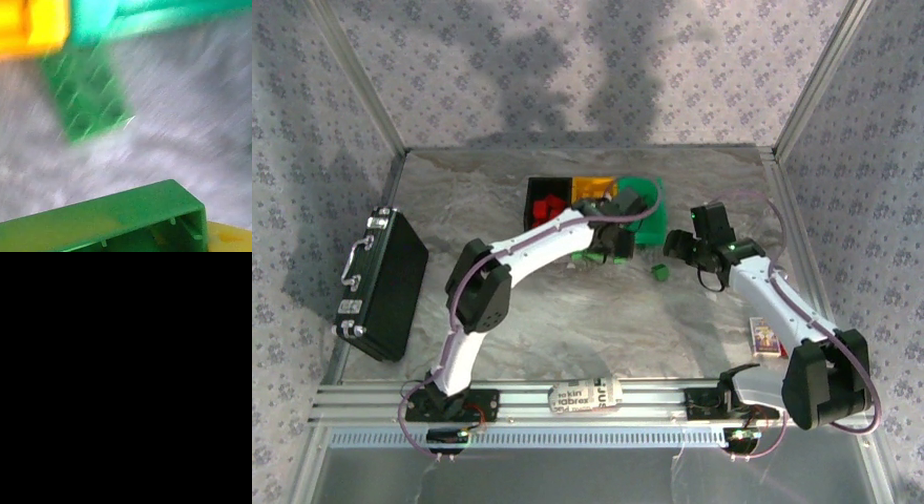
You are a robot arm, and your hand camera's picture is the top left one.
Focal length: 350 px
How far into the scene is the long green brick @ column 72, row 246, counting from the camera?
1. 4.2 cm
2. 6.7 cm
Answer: 2. 6.7 cm
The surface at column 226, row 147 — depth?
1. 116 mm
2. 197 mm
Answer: 2. 197 mm
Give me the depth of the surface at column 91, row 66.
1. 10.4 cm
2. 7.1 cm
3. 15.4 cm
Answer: 3. 15.4 cm
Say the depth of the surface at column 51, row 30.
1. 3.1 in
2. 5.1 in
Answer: 2. 5.1 in
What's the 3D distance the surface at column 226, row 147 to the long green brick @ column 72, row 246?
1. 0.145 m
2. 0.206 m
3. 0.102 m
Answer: 1. 0.145 m
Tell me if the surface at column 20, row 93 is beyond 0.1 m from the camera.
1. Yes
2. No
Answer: 1. Yes
